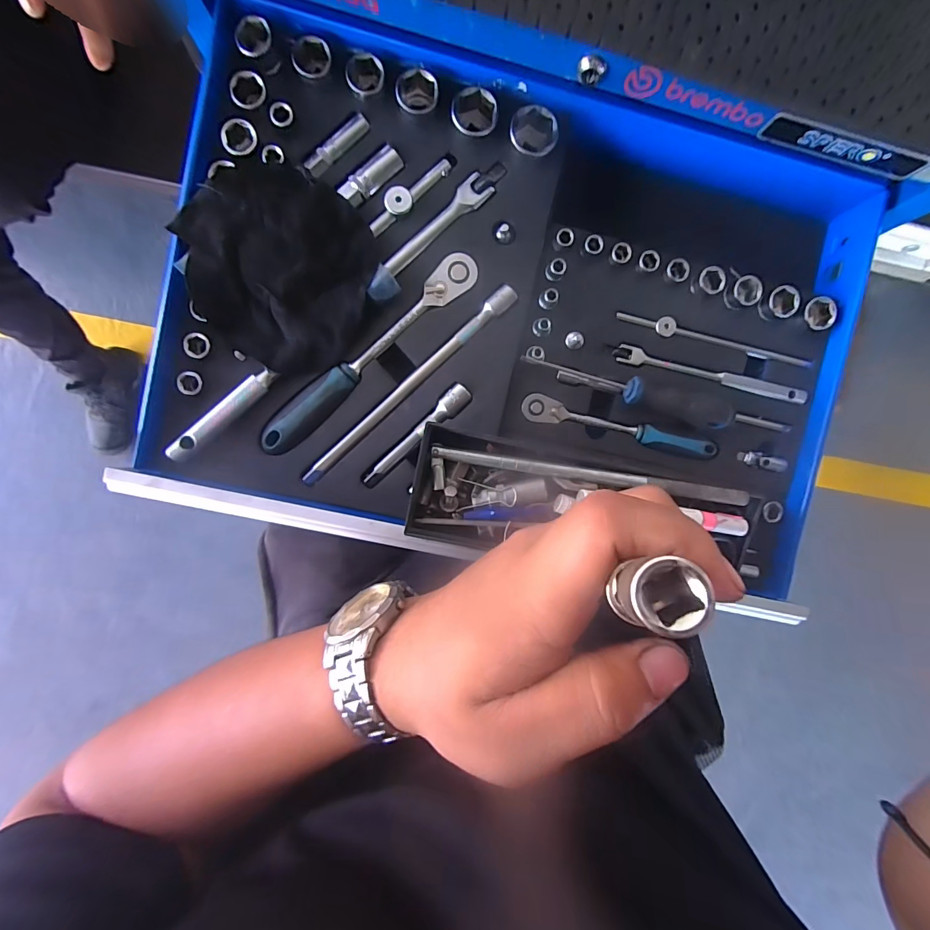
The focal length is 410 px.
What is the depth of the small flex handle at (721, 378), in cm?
38.8
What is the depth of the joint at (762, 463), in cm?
39.8
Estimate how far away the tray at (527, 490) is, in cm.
35.1
